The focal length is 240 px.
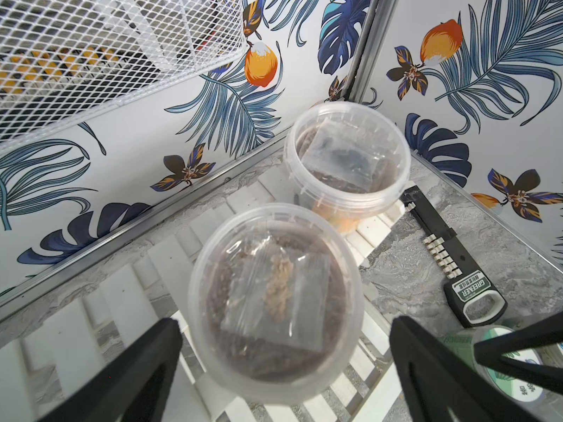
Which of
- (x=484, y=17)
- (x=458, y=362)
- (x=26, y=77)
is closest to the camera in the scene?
(x=458, y=362)

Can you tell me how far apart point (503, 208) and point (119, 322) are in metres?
0.748

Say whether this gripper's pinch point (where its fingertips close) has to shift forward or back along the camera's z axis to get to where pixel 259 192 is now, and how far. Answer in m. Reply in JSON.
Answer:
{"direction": "forward", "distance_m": 0.095}

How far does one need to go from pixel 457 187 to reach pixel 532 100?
210mm

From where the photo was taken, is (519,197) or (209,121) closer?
(209,121)

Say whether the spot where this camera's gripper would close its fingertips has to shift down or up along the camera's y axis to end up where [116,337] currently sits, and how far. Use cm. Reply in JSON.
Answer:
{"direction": "down", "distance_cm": 2.5}

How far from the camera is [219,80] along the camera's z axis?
1.322 feet

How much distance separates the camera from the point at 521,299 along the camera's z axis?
433 mm

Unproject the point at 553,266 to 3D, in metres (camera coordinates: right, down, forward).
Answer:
(0.540, 0.102, 0.463)

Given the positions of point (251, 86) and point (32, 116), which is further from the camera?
point (251, 86)

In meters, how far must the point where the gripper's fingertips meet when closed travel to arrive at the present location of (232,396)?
0.066

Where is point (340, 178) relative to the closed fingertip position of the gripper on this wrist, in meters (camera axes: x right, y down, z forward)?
(0.029, -0.062, 0.026)

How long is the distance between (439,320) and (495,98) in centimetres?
41.7

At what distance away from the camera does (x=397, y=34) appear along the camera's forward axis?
20.92 inches

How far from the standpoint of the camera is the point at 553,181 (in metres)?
0.452

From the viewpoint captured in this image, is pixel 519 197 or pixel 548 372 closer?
pixel 548 372

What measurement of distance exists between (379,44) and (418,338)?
684mm

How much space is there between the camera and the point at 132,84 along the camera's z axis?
19.3cm

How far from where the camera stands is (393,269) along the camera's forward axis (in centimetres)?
44.8

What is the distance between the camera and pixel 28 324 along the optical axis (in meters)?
0.386

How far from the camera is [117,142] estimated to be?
14.37 inches

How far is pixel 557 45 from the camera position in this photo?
1.162ft

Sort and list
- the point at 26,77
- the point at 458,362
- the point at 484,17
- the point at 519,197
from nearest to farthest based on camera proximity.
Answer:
the point at 458,362
the point at 26,77
the point at 484,17
the point at 519,197

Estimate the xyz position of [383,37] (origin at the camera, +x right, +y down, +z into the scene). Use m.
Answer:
(0.253, -0.404, 0.559)

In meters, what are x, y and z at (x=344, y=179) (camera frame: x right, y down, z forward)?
(0.034, -0.016, 0.123)

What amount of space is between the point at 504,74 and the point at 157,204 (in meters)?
0.720

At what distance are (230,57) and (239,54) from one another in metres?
0.011
